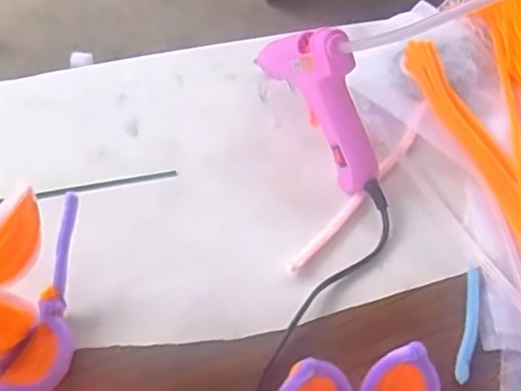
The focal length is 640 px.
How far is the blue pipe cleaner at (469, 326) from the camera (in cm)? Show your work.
Opposite edges: (477, 267), (462, 384)
True size ≈ 6.9 cm
Size in the image = √((477 - 462)² + (384 - 267)²) = 118 px
Distance = focal length × true size / size in the image = 640 × 6.9 / 118 = 37.4 cm
